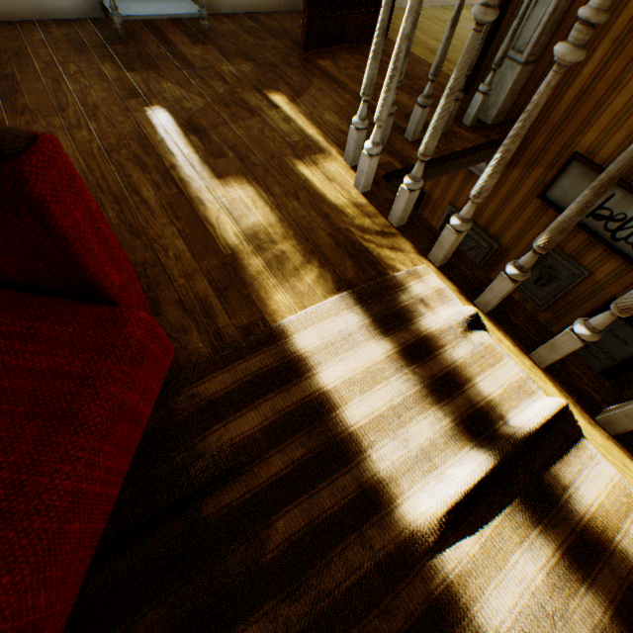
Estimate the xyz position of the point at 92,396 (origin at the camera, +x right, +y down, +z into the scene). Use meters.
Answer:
(-0.44, 0.15, 0.61)

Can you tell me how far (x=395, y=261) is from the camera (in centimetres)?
168

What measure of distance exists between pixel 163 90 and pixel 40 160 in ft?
8.04

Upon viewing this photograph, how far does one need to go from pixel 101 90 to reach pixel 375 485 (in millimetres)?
3013

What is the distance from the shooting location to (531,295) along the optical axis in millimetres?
3289

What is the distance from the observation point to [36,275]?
0.70m

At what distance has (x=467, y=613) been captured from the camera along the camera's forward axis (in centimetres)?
91

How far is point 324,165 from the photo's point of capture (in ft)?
6.85

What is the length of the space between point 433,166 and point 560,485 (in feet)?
7.02

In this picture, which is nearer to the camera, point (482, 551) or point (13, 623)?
point (13, 623)

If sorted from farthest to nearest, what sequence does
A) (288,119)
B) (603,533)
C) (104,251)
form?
1. (288,119)
2. (603,533)
3. (104,251)

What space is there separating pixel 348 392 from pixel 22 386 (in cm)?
93

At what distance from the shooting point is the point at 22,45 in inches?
97.0

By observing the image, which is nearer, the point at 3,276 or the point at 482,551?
the point at 3,276

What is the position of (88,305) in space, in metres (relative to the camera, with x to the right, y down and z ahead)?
(-0.52, -0.03, 0.72)

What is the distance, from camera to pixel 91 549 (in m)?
0.63

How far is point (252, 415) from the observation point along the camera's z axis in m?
1.12

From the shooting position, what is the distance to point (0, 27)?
2.58 meters

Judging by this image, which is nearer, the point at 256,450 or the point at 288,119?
the point at 256,450

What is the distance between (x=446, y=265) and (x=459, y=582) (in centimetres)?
135

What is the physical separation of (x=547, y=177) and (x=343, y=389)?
2883 millimetres

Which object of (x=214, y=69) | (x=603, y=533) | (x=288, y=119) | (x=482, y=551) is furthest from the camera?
(x=214, y=69)

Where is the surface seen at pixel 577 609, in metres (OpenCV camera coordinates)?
(0.78, 0.88, 0.95)
